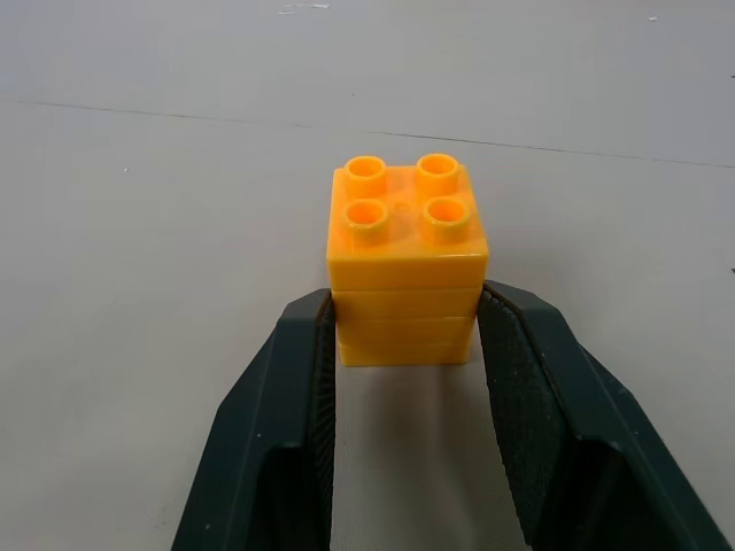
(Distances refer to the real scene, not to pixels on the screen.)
Checking: how far is pixel (392, 527) from pixel (458, 377)? Answer: My estimate is 3.4 cm.
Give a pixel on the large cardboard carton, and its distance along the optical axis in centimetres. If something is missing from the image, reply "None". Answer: None
Does the photo show a yellow-orange cube? True or false? Answer: true
Please report the distance between the lens and pixel (445, 201). Answer: About 9.0 cm.
